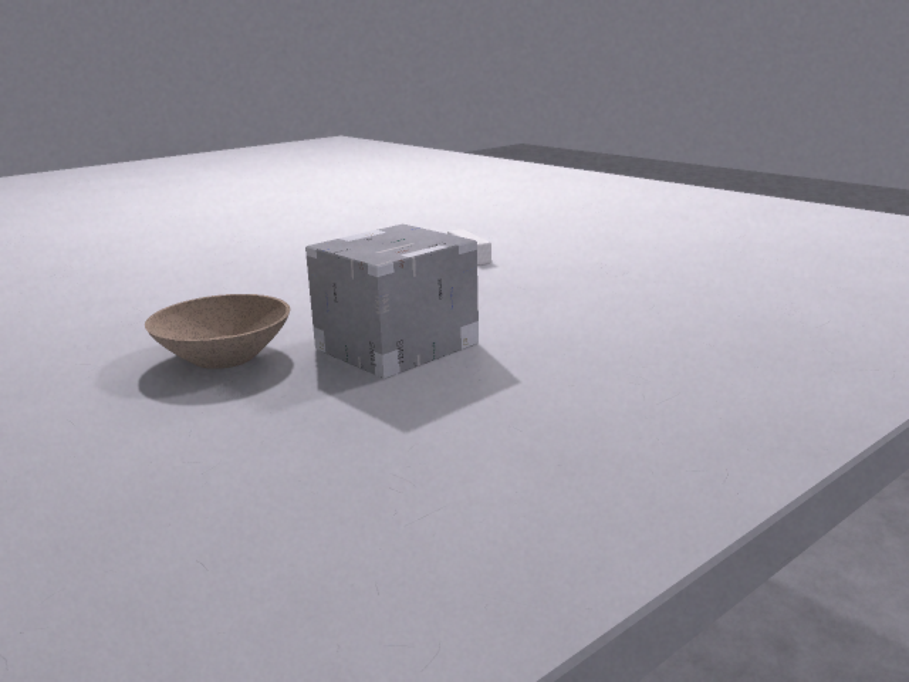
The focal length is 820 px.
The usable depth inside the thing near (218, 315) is 2.0 centimeters.
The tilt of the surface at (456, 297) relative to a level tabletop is 90°.
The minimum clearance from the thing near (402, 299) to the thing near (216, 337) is 1.2 centimeters.
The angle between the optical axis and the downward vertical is 69°.
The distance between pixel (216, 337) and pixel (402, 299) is 13.1 centimeters.
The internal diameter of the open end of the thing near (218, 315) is 7.6 centimeters.
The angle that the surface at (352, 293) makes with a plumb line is 0°.
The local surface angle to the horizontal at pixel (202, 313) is 52°.
